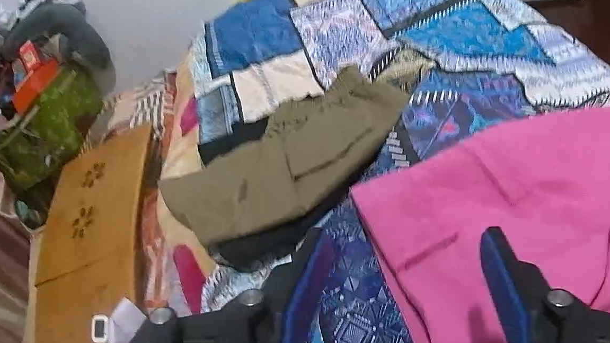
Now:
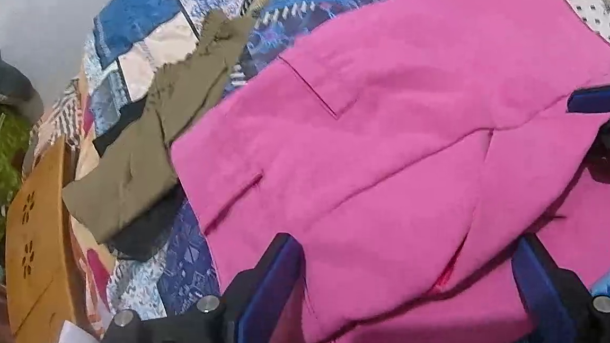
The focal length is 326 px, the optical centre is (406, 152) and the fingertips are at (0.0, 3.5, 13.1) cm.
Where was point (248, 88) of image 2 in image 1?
[437, 165]
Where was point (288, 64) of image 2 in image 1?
[475, 159]
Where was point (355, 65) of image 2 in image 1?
[526, 170]
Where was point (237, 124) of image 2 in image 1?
[429, 191]
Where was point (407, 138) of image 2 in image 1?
[562, 231]
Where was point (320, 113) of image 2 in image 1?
[498, 199]
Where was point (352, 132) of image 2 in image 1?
[522, 217]
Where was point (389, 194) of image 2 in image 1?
[552, 265]
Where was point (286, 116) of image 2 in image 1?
[472, 195]
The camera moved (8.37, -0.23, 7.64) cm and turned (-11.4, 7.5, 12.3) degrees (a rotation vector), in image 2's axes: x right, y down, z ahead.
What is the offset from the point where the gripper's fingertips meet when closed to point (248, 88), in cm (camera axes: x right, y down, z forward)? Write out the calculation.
In image 1: (437, 165)
Lens distortion: too large to triangulate
Estimated depth ≈ 17.6 cm
Right of the camera ≈ -9.4 cm
Down from the camera ≈ -3.8 cm
From the fingertips = (right, down, depth) − fingertips = (-9.4, -3.8, 17.6) − (0.0, 3.5, 13.1) = (-9.4, -7.3, 4.5) cm
If I closed now, would that point be between the fingertips? no
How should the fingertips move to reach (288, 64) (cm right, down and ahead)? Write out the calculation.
In image 1: (475, 159)
Lens distortion: too large to triangulate
Estimated depth ≈ 17.6 cm
Right of the camera ≈ -6.8 cm
Down from the camera ≈ -5.1 cm
From the fingertips = (right, down, depth) − fingertips = (-6.8, -5.1, 17.6) − (0.0, 3.5, 13.1) = (-6.8, -8.6, 4.5) cm
If I closed now, would that point be between the fingertips? no
